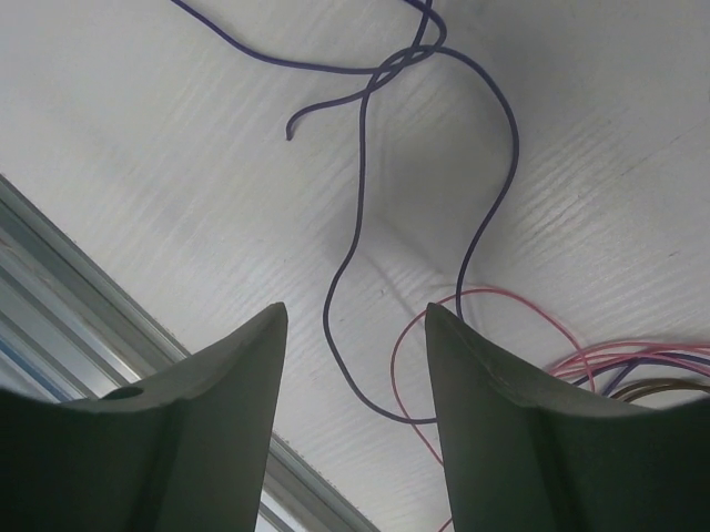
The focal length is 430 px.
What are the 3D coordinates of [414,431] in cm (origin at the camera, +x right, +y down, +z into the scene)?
(2.7, 7.5, 20.2)

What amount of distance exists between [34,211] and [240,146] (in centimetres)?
12.1

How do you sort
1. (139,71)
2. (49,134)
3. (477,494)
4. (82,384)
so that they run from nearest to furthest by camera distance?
1. (477,494)
2. (139,71)
3. (49,134)
4. (82,384)

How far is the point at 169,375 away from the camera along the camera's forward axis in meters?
0.088

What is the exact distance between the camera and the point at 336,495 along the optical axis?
0.774ft

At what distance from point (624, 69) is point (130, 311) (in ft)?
0.758

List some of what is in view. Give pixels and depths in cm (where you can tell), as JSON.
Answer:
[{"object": "brown strand", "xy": [666, 384]}, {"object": "dark violet strand", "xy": [361, 200]}, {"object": "looped strand", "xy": [357, 222]}, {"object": "pink strand", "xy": [655, 353]}, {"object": "edge rail", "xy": [67, 298], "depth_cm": 22.9}]

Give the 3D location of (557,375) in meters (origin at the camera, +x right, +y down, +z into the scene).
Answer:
(0.080, 0.041, 0.172)

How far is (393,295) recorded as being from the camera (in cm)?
17.6

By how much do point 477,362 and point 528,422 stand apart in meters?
0.033

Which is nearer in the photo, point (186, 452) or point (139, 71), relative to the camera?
point (186, 452)

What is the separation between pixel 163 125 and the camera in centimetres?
17.1

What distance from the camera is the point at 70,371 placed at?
24.8cm

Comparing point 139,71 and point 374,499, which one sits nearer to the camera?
point 139,71

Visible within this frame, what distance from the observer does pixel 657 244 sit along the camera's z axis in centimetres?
14.3

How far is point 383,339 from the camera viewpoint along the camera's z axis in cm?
18.6

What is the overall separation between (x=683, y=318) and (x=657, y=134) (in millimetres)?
66

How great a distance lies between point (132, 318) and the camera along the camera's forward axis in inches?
8.76
